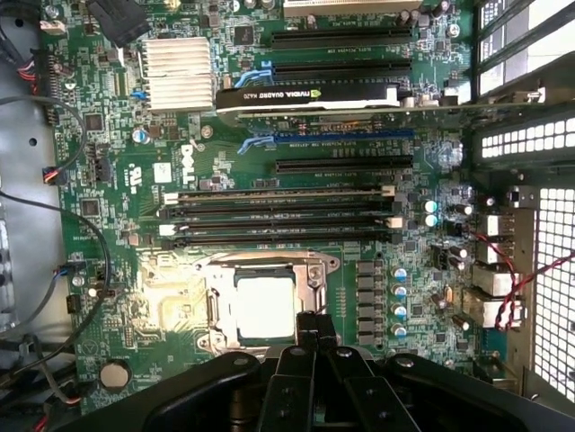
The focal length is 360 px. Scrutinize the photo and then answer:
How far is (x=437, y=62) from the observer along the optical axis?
0.232 metres

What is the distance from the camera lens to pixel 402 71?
0.225 m

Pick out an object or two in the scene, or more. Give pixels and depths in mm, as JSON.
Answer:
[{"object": "cpu", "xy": [266, 307], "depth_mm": 244}]

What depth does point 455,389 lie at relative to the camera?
0.085 metres

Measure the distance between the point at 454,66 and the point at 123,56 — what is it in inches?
8.71

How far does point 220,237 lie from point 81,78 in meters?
0.144

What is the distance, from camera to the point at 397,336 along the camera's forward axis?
24.4 centimetres

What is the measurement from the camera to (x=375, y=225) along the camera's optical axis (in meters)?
0.241

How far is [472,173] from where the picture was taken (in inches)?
9.41

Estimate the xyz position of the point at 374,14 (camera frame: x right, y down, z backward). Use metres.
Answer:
(0.057, -0.133, -0.228)

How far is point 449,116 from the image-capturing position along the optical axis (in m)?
0.177

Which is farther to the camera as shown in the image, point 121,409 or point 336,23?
point 336,23

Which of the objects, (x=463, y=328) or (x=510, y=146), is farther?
(x=463, y=328)

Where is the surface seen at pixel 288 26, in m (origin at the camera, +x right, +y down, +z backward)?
(0.001, -0.127, -0.231)

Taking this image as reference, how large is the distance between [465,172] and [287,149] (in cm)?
12.3

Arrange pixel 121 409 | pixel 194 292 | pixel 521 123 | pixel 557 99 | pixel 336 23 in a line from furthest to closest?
pixel 194 292 → pixel 336 23 → pixel 521 123 → pixel 557 99 → pixel 121 409

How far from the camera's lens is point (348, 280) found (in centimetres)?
24.8

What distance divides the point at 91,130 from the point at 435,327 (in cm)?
27.8
